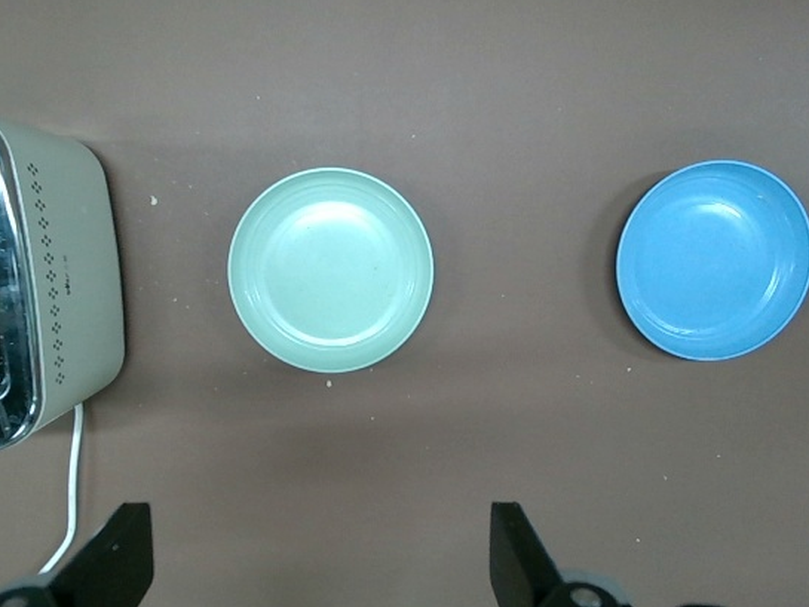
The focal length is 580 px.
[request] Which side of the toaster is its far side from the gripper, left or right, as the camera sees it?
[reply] left
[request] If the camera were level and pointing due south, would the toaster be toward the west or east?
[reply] east
